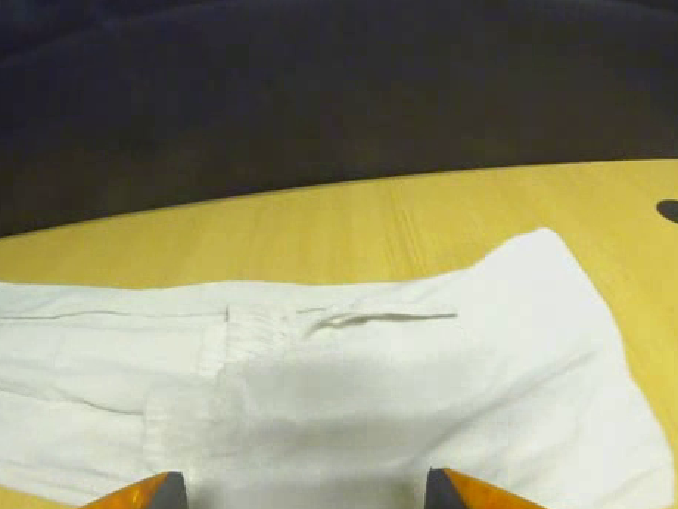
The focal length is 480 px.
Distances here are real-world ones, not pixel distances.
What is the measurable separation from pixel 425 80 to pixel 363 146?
10.6 cm

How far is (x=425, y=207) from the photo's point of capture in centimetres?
46.5

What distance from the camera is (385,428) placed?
217 millimetres

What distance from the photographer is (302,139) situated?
477 millimetres

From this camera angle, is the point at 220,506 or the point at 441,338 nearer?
the point at 220,506

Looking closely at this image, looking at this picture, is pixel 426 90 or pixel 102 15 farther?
pixel 426 90

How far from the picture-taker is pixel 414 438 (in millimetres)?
208

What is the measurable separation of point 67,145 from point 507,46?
0.475 meters

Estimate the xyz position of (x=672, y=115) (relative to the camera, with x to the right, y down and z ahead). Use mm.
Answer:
(408, -195, 444)

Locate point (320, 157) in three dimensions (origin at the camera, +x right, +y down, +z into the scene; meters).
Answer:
(-0.019, -0.119, 0.497)

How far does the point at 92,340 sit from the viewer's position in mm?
323

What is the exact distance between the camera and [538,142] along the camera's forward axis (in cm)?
48.5

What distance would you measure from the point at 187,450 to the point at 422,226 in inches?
12.15

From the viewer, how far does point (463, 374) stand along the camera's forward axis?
0.784ft

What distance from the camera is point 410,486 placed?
0.617ft

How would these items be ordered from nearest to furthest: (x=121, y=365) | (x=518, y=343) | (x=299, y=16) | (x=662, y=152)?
(x=518, y=343), (x=121, y=365), (x=299, y=16), (x=662, y=152)

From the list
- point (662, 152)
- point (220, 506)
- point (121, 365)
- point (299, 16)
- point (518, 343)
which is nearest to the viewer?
point (220, 506)

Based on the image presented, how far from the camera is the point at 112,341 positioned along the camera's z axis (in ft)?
1.047

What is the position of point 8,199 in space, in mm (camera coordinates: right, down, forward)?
(-425, -88, 498)

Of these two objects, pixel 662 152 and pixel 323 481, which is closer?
pixel 323 481

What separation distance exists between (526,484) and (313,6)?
0.421 m

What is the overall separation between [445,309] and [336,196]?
26.1 centimetres

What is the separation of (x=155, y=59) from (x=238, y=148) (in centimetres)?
14.0
